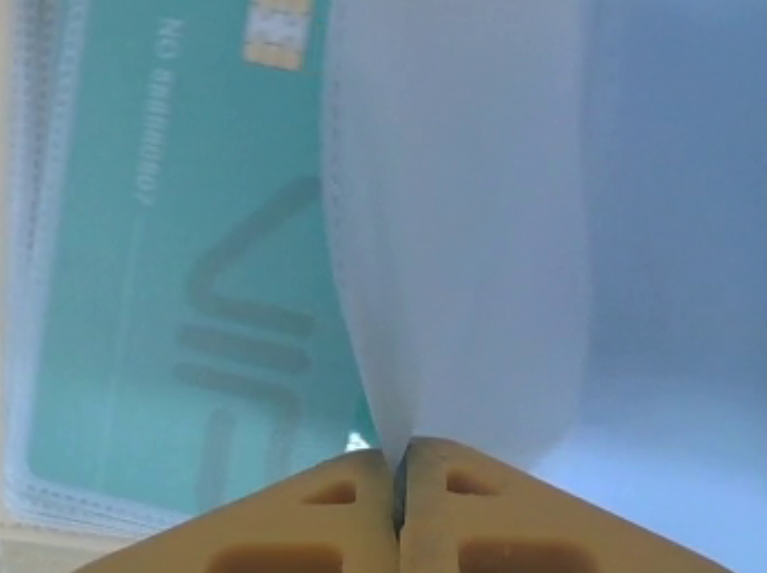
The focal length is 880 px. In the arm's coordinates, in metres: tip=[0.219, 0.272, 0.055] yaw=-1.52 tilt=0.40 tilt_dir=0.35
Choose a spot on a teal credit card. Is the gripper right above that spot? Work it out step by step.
Teal credit card: at (198, 378)
Going straight down, the gripper lands at: (417, 451)
Gap right in the picture: about -0.037 m
Gap up in the picture: about -0.001 m
Picture right, in the arm's axes = (cos(yaw), sin(yaw)) = (cos(-1.52), sin(-1.52)) = (0.051, -0.999)
Picture up, in the arm's axes = (-sin(yaw), cos(yaw)) = (0.999, 0.051)
Move = gap right * picture right + gap up * picture up = -0.037 * (0.051, -0.999) + (-0.001) * (0.999, 0.051) = (-0.003, 0.037) m
New position = tip + move = (0.219, 0.272) + (-0.003, 0.037) = (0.216, 0.309) m
Length of the move = sqrt((-0.003)^2 + 0.037^2) = 0.037 m
Lined up (within 0.02 m)? 0.037 >= 0.02, so no
